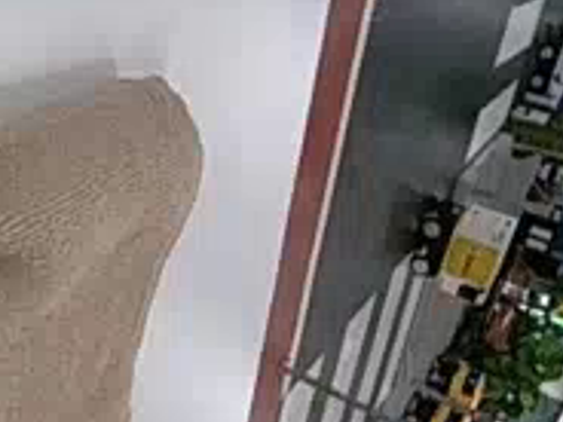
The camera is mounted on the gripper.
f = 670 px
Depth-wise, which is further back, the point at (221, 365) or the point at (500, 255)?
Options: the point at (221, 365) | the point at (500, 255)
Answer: the point at (500, 255)
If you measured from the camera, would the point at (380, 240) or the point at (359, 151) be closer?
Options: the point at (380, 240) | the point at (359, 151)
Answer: the point at (359, 151)
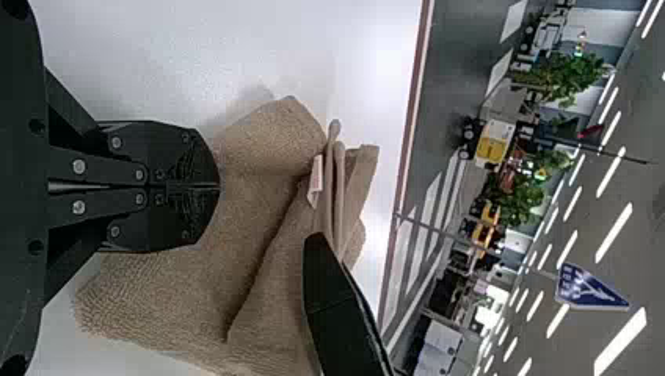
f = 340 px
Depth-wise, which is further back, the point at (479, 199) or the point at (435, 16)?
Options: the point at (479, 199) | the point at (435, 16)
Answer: the point at (479, 199)
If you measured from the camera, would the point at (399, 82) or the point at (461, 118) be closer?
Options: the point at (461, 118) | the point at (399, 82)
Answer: the point at (399, 82)
